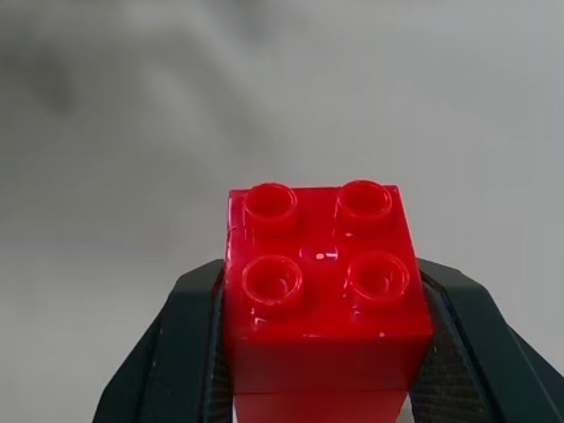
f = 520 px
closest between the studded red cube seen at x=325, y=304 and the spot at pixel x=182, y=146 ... the studded red cube seen at x=325, y=304
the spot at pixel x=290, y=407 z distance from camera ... 8.9 cm
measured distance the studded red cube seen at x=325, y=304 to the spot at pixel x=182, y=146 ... 10.0 cm
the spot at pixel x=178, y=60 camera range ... 19.5 cm
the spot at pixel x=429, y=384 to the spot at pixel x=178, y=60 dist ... 15.5 cm
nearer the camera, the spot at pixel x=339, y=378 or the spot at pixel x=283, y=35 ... the spot at pixel x=339, y=378
